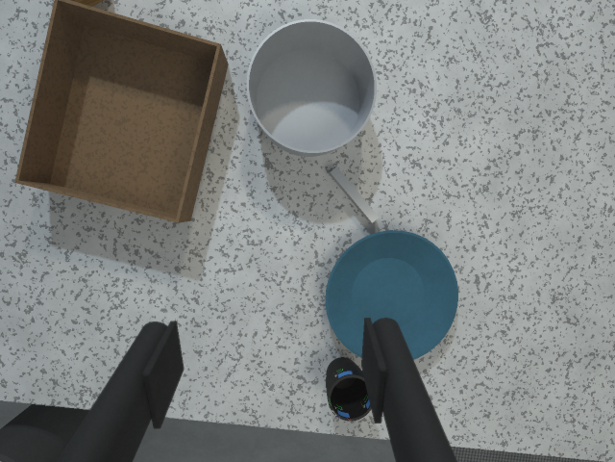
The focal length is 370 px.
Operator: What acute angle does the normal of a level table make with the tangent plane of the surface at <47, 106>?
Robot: 0 degrees.
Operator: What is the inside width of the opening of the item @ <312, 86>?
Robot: 129 millimeters.
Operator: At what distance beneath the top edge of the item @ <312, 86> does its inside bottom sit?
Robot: 56 millimeters.
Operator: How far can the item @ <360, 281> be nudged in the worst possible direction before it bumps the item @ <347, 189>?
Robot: 13 millimeters.
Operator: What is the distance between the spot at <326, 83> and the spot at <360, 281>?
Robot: 240 millimeters.
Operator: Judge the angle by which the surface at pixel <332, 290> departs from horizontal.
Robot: 31 degrees.
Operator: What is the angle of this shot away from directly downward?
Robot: 6 degrees.
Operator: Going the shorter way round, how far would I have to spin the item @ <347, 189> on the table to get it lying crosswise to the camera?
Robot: 49 degrees.
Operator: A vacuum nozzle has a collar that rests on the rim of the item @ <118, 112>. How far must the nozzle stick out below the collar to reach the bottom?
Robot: 50 millimeters.
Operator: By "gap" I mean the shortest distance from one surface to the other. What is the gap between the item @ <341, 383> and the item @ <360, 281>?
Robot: 10 millimeters.
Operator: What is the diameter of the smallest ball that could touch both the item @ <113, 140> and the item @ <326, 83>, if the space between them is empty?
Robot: 34 millimeters.
